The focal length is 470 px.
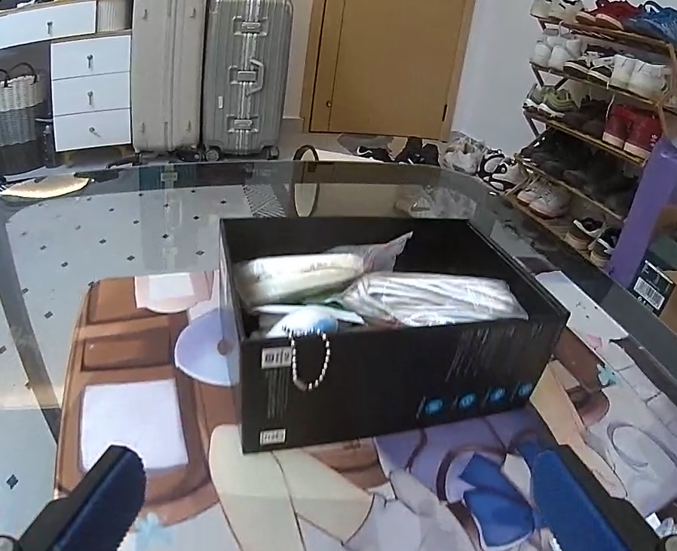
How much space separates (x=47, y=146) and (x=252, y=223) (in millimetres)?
1950

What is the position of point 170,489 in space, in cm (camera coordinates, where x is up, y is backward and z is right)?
(-10.0, -19.2, -8.0)

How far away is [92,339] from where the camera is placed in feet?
0.89

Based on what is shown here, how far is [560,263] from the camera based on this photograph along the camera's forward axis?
0.48 metres

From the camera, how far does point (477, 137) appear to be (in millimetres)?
2511

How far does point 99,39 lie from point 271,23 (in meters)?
0.70

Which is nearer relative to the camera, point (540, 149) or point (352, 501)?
point (352, 501)

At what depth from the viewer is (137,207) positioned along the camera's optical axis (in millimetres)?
469

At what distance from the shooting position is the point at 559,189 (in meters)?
1.84

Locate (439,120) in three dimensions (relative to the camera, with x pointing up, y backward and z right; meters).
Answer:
(0.959, -2.698, 0.617)

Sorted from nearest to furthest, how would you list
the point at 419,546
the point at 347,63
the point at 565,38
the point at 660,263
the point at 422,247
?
the point at 419,546, the point at 422,247, the point at 660,263, the point at 565,38, the point at 347,63

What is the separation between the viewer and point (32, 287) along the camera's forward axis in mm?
321

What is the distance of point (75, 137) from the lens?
168.0cm

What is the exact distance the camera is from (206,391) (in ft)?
0.82

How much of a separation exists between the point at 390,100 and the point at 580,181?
4.292ft

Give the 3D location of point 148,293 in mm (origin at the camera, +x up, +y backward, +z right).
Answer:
(-12, -324, -141)

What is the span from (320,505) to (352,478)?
0.02 m

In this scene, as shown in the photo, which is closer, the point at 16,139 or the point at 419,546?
the point at 419,546

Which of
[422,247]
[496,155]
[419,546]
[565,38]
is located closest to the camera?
[419,546]

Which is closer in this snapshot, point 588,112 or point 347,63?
point 588,112

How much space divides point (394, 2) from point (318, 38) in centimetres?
47.5

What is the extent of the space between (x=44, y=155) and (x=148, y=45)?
67.7cm

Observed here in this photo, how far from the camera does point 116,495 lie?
0.09m
